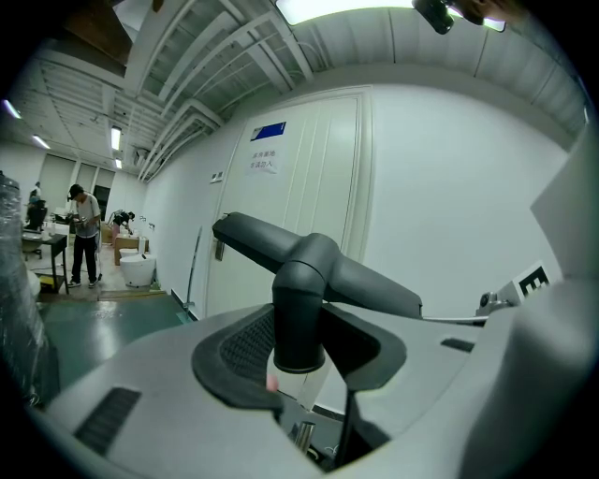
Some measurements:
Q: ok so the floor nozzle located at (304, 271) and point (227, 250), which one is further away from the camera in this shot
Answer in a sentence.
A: Out of the floor nozzle located at (304, 271) and point (227, 250), the one further from the camera is point (227, 250).
